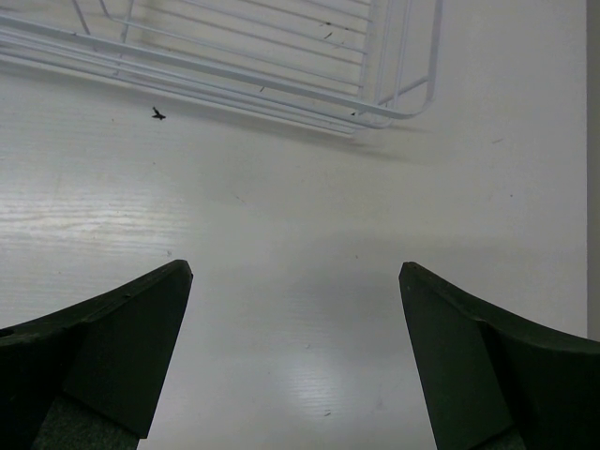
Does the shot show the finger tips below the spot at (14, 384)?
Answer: No.
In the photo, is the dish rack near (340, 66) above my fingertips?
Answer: Yes.
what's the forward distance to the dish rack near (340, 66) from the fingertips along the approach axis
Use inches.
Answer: About 9.7 inches.
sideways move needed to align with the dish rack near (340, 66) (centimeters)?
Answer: 3.4 centimeters to the right.
